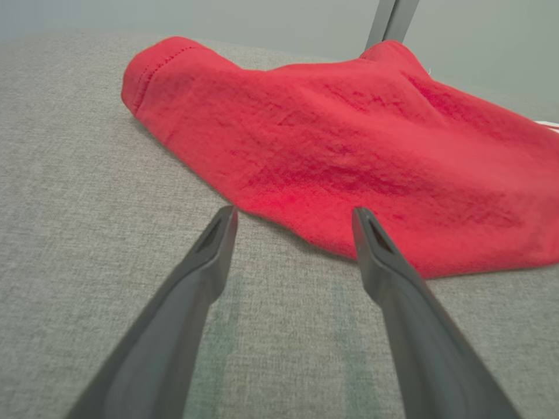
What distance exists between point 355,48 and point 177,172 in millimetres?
580

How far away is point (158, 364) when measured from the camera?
0.059 meters

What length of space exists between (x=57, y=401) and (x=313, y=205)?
0.424 feet

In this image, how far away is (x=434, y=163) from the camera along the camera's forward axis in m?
0.145

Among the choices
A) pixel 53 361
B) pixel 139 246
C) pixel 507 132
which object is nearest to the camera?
pixel 53 361

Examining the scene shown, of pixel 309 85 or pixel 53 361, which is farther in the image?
pixel 309 85

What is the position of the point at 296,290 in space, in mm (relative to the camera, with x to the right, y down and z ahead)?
(8, 37, 131)

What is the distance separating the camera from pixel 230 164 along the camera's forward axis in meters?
0.156

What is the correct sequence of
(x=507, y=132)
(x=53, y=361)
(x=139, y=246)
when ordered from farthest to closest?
(x=507, y=132) > (x=139, y=246) > (x=53, y=361)

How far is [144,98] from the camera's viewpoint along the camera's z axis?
6.66 inches

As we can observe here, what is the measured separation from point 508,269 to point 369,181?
0.302 ft

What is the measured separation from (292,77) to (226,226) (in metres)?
0.092

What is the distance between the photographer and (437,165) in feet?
0.474

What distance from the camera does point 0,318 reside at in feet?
0.360

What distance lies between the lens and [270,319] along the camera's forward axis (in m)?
0.122

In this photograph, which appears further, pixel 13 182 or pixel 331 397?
pixel 13 182

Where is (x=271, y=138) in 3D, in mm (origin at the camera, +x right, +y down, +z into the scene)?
(-4, -37, 146)

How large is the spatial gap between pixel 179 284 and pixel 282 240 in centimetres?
7.8

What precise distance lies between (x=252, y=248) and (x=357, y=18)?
1.972ft

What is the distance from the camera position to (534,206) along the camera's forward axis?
15.6 cm

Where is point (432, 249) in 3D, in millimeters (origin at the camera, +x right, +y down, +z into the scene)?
(79, 21, 144)

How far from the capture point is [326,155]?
0.145 meters

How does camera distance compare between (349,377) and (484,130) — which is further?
(484,130)
